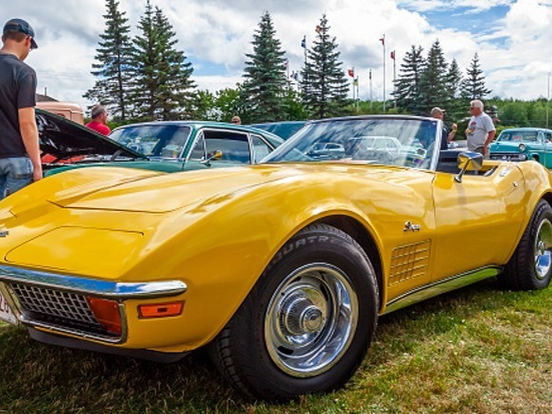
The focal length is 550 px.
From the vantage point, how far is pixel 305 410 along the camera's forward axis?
6.96 feet

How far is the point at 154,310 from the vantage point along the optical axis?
1826 millimetres

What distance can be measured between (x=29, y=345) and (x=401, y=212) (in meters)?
1.99

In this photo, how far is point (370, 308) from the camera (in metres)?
2.40

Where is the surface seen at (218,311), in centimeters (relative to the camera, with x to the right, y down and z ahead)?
(-20, 37, 194)

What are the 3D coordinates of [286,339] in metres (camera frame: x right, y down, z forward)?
(0.04, 0.54, 2.25)

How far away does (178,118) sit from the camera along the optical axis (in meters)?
41.1

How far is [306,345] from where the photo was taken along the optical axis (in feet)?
7.59

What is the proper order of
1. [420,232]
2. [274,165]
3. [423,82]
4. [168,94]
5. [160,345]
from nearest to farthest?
[160,345] < [420,232] < [274,165] < [168,94] < [423,82]

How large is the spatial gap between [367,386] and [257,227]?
89 cm

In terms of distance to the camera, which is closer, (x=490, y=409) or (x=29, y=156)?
(x=490, y=409)

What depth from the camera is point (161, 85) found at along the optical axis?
41.9 meters

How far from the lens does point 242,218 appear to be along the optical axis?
201cm

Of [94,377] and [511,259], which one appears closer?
[94,377]

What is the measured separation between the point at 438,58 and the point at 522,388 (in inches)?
2160

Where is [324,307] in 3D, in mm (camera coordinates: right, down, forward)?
(205, 426, 2345)

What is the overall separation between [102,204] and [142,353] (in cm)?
73

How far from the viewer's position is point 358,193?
8.19 ft

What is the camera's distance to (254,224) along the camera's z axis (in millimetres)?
2026

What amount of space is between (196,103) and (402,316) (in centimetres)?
4184

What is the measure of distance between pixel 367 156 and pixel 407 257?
0.88 m

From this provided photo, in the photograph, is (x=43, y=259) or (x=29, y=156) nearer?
(x=43, y=259)

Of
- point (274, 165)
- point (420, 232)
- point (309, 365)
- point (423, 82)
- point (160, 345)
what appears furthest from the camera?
point (423, 82)
